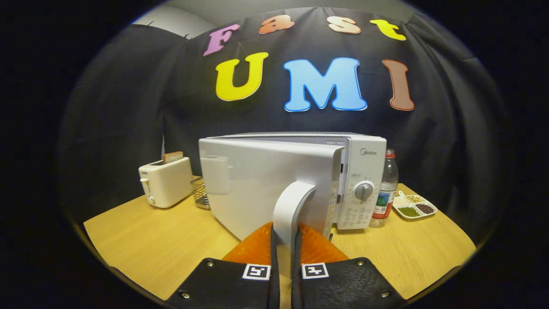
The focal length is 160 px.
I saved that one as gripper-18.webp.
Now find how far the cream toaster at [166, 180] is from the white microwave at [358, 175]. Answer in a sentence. The distance of the white microwave at [358, 175] from the cream toaster at [166, 180] is about 55.6 cm.
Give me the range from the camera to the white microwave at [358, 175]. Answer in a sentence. Judging by eye, the white microwave at [358, 175] is 25.5 cm from the camera.
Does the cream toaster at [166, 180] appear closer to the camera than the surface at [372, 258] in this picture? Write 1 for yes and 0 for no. 0
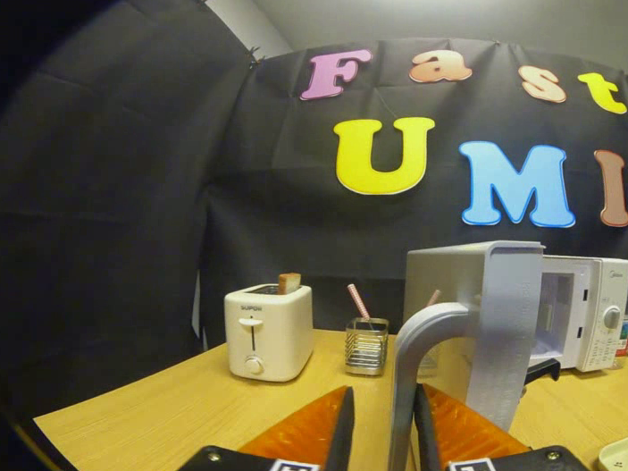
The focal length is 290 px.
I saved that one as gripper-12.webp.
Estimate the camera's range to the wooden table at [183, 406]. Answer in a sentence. From the lens, the wooden table at [183, 406] is about 32.8 cm away.
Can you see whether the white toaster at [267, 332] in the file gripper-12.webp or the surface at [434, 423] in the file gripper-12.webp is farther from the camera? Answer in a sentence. Of the white toaster at [267, 332] in the file gripper-12.webp and the surface at [434, 423] in the file gripper-12.webp, the one with the larger depth is the white toaster at [267, 332] in the file gripper-12.webp.
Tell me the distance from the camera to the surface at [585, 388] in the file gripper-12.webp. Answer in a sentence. From where the picture was taken, the surface at [585, 388] in the file gripper-12.webp is about 25.0 cm away.
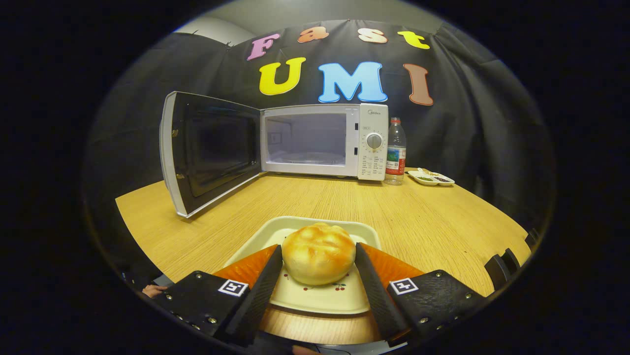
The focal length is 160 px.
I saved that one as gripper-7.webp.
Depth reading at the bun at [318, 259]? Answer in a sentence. The distance from the camera to the bun at [318, 259] is 11.2 cm.
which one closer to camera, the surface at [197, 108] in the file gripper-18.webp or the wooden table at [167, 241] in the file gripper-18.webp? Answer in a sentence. Out of the surface at [197, 108] in the file gripper-18.webp and the wooden table at [167, 241] in the file gripper-18.webp, closest to the camera is the wooden table at [167, 241] in the file gripper-18.webp.
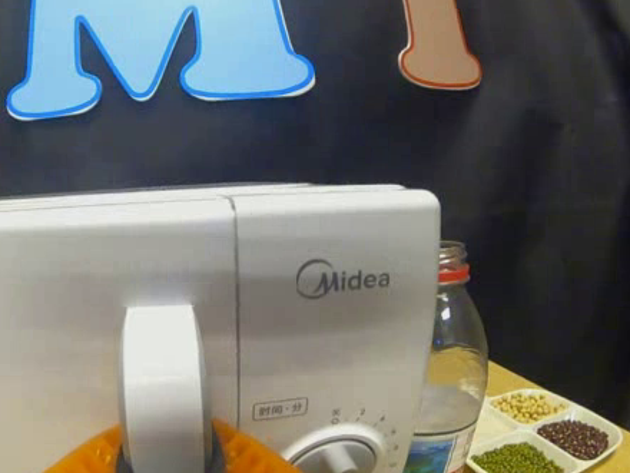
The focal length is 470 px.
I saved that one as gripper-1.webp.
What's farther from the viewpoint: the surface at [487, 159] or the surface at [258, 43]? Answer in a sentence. Between the surface at [487, 159] and the surface at [258, 43], the greater distance from the camera belongs to the surface at [487, 159].
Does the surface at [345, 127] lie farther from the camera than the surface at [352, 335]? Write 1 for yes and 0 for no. 1
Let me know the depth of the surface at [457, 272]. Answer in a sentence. Along the camera's viewing axis, the surface at [457, 272] is 22.0 cm out.
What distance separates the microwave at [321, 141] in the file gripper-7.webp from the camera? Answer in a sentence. The photo places the microwave at [321, 141] in the file gripper-7.webp at a depth of 49.6 cm.
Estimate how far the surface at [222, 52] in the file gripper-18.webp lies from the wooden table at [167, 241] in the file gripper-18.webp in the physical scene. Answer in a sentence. Measured point to point, the wooden table at [167, 241] in the file gripper-18.webp and the surface at [222, 52] in the file gripper-18.webp are 106.5 cm apart.
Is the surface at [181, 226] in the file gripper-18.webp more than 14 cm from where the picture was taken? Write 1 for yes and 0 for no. 1
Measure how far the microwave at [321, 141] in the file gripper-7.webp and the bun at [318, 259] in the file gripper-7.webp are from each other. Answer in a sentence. Going straight from the microwave at [321, 141] in the file gripper-7.webp to the bun at [318, 259] in the file gripper-7.webp covers 44.5 cm.
